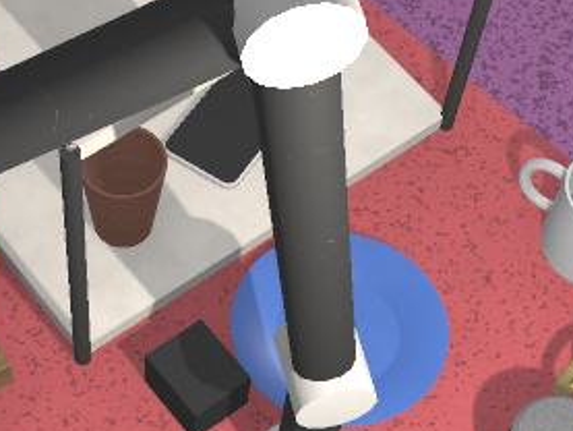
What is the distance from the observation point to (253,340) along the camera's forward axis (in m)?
1.194

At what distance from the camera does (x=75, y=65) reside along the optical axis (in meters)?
0.646

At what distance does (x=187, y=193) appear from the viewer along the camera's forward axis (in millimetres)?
1258

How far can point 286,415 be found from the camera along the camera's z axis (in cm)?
103.0

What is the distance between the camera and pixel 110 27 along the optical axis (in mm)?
649

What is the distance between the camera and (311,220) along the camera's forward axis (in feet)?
2.538

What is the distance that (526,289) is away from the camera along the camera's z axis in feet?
4.123

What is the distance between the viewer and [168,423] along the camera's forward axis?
1.162 metres

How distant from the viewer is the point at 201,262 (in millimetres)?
1223
